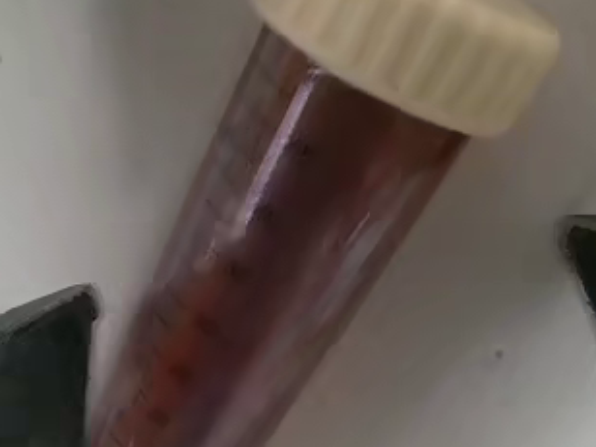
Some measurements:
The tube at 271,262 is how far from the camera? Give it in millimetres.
97 mm
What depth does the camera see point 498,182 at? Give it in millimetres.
105 mm
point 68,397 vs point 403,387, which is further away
point 403,387
